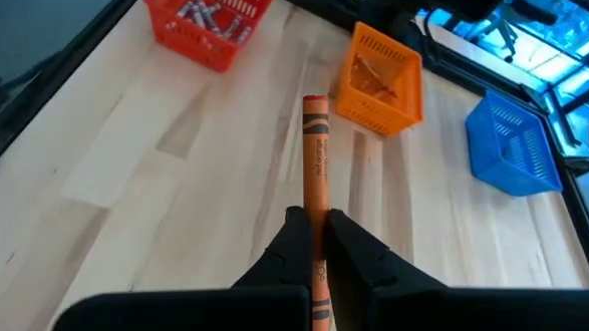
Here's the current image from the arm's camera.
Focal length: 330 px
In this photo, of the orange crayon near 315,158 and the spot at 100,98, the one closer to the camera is the orange crayon near 315,158.
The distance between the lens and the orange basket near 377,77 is 50.2 centimeters.
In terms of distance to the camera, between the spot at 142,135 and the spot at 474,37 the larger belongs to the spot at 474,37.
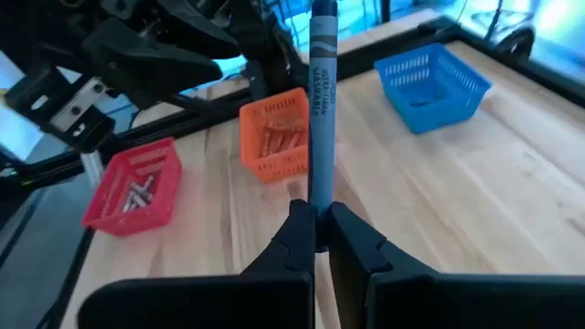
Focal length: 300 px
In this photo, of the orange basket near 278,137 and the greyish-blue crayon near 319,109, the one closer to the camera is the greyish-blue crayon.
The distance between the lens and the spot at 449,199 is 34.8 centimeters.
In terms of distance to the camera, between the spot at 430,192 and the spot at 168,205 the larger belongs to the spot at 168,205.
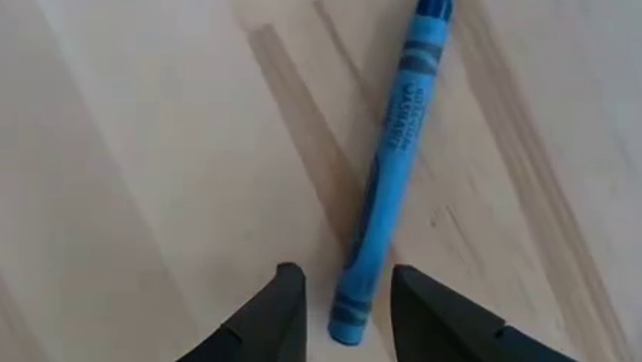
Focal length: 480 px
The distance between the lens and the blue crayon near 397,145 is 10.9 centimeters.
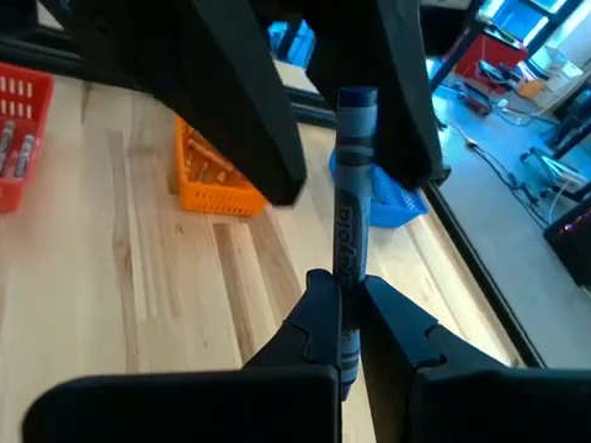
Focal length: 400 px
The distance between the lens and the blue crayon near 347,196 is 8.8 centimeters.
